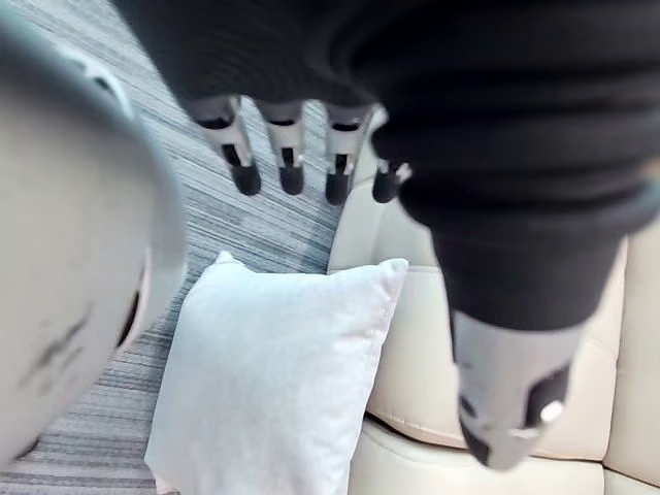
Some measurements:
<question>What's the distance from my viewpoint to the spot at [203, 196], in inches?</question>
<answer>23.2</answer>
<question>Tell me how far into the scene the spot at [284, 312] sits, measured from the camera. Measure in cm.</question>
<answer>40.3</answer>
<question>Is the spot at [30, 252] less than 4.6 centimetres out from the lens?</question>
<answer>No.</answer>
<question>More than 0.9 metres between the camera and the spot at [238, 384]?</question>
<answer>No.</answer>
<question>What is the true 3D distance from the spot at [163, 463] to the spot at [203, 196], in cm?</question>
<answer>44.0</answer>
